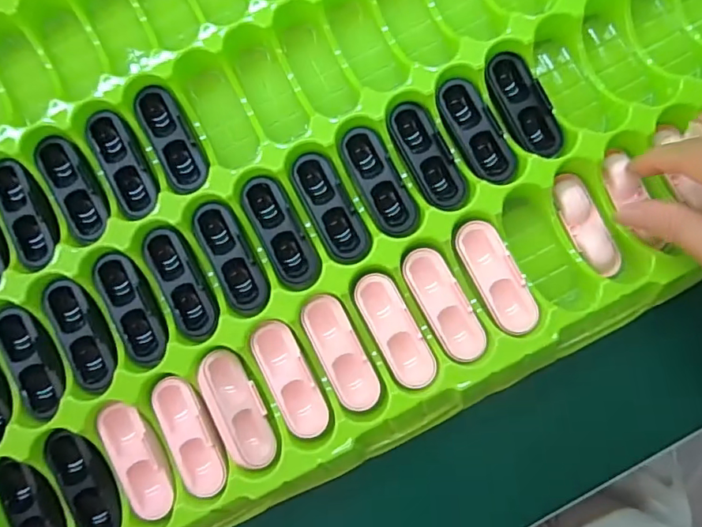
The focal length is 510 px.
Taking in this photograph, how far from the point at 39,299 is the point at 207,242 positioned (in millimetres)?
96

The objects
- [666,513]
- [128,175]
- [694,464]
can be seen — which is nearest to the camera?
[128,175]

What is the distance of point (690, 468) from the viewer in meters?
1.09

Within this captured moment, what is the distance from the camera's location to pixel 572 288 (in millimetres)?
286

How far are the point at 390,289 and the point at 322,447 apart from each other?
0.09 meters

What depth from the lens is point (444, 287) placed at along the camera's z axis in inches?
11.01

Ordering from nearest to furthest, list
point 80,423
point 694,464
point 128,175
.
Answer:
point 80,423 < point 128,175 < point 694,464

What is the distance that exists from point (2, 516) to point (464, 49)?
1.160 ft

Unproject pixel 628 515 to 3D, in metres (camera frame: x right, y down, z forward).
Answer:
(0.195, 0.177, 0.355)

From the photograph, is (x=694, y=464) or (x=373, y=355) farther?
(x=694, y=464)

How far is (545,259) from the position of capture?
0.29 metres

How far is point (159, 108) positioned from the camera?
29.5cm

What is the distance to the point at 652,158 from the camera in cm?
25.7

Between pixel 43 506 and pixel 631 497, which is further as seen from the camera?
pixel 631 497

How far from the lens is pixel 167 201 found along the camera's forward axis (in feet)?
0.91

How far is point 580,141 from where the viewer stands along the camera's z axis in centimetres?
27.4

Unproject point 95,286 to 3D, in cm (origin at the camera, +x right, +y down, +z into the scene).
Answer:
(-14.3, 1.3, 28.1)

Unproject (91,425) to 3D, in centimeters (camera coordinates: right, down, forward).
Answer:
(-13.9, 8.7, 27.0)

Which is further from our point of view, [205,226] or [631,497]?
[631,497]

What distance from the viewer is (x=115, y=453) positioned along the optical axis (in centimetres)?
27.2

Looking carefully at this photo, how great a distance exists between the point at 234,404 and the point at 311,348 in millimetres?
50

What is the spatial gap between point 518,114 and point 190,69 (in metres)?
0.19

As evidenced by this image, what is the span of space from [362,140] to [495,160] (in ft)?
0.25
